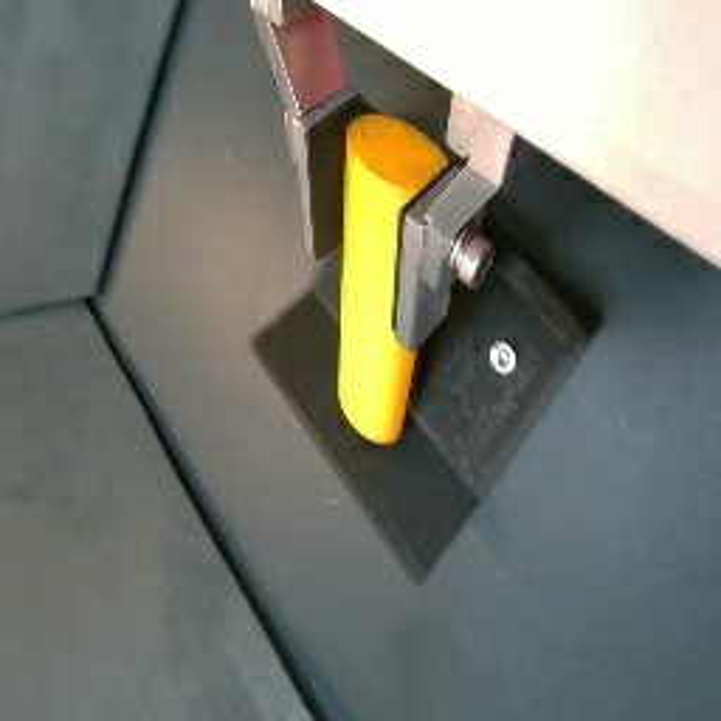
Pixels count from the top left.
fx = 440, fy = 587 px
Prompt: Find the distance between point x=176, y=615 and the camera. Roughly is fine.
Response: about 28 cm

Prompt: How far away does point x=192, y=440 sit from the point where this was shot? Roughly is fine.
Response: about 31 cm

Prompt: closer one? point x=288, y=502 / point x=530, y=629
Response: point x=530, y=629

